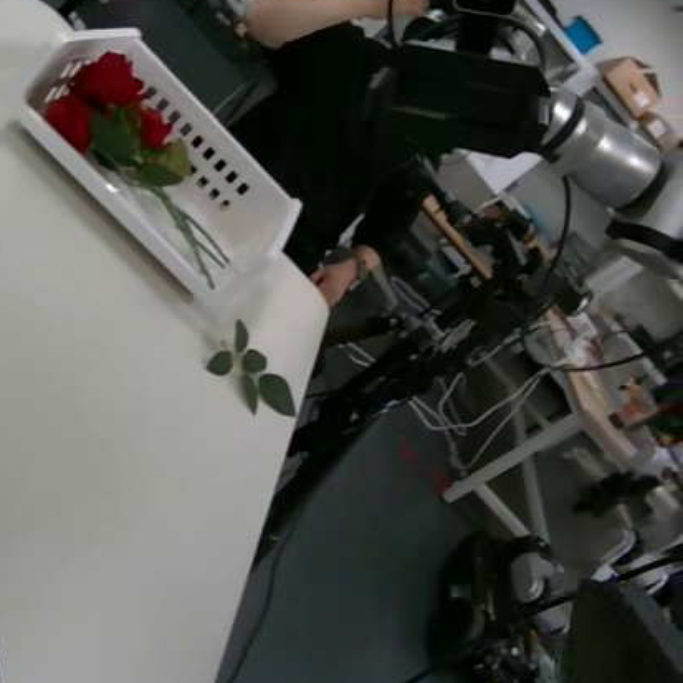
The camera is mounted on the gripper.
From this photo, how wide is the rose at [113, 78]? 6.4 centimetres.
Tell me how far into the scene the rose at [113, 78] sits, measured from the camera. 77.8 centimetres.
